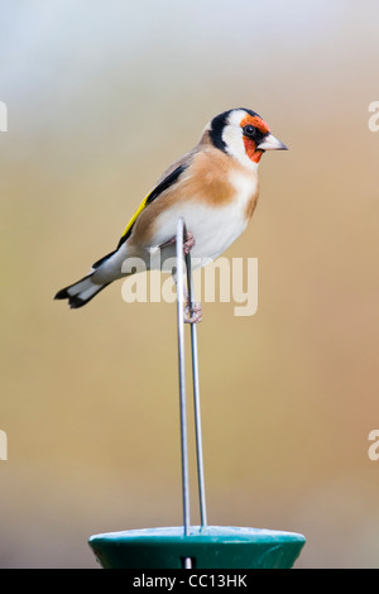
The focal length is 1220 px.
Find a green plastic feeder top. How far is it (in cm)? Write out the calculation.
Position in the image: (197, 549)
Endpoints: (91, 546), (303, 544)
Span in pixels = sqrt((303 - 91)^2 + (546 - 544)^2) = 212 px
Actual span: about 8.4 cm
Distance = focal length * actual span / span in pixels = 1220 * 8.4 / 212 = 48.3 cm
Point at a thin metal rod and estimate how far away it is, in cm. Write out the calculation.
Position in the image: (182, 370)
Endpoints: (180, 219), (187, 535)
Span in pixels = sqrt((187 - 180)^2 + (535 - 219)^2) = 316 px
Actual span: about 13.2 cm
Distance = focal length * actual span / span in pixels = 1220 * 13.2 / 316 = 51.0 cm
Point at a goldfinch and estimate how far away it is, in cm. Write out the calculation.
Position in the image: (195, 200)
Endpoints: (71, 306), (268, 129)
Span in pixels = sqrt((268 - 71)^2 + (306 - 129)^2) = 265 px
Actual span: about 13.6 cm
Distance = focal length * actual span / span in pixels = 1220 * 13.6 / 265 = 62.6 cm
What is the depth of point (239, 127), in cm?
62.5
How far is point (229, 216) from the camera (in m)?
0.62
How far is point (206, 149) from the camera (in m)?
0.65
